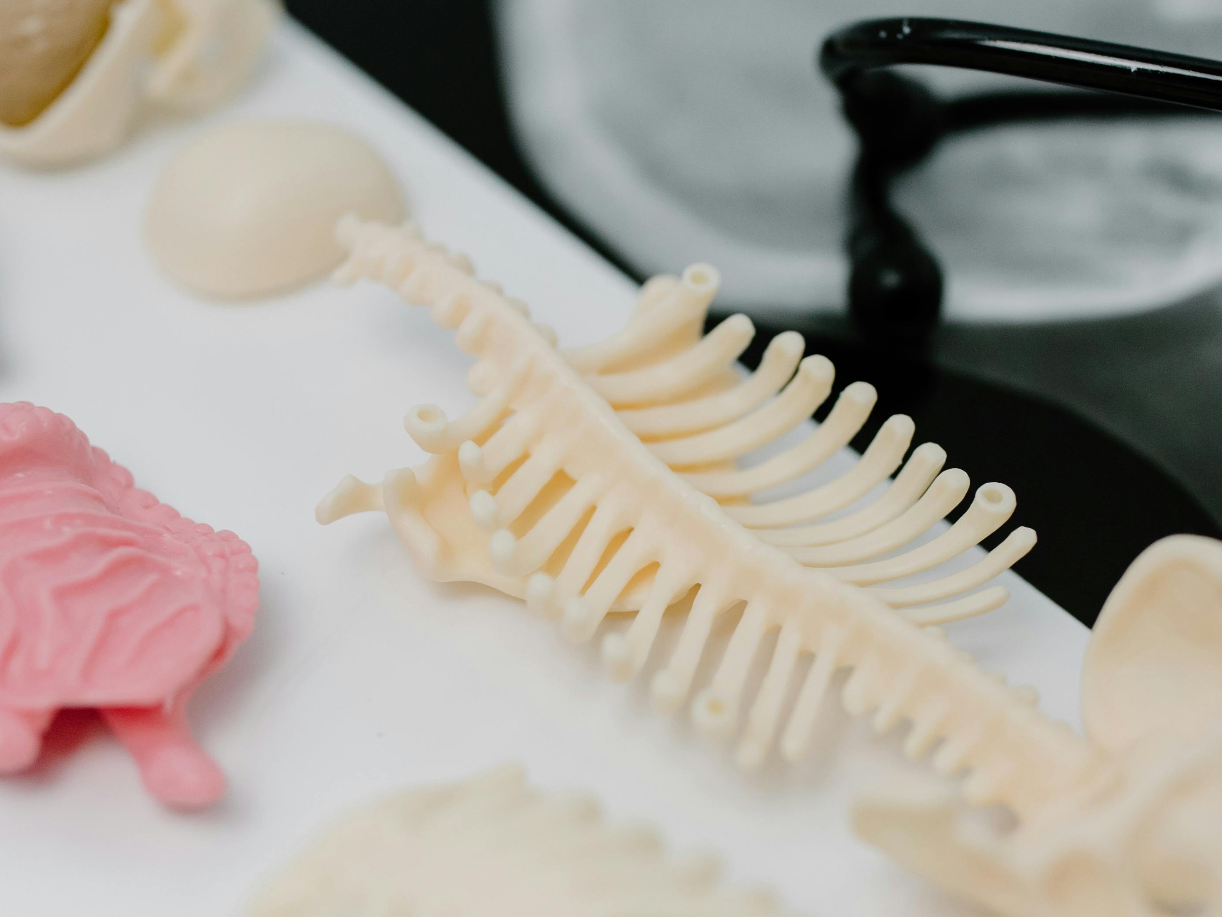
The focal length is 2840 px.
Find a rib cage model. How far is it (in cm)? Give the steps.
Location: (665, 529)
Endpoints: (340, 277), (1086, 745)
Size in the image = √((1086 − 340)² + (745 − 277)²) = 881 px
Physical size ≈ 9.0 cm
Depth = focal length × physical size ÷ size in the image = 2840 × 9.0 ÷ 881 = 29.0 cm
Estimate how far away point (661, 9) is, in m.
0.390
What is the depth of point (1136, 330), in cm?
33.7
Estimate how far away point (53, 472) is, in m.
0.291
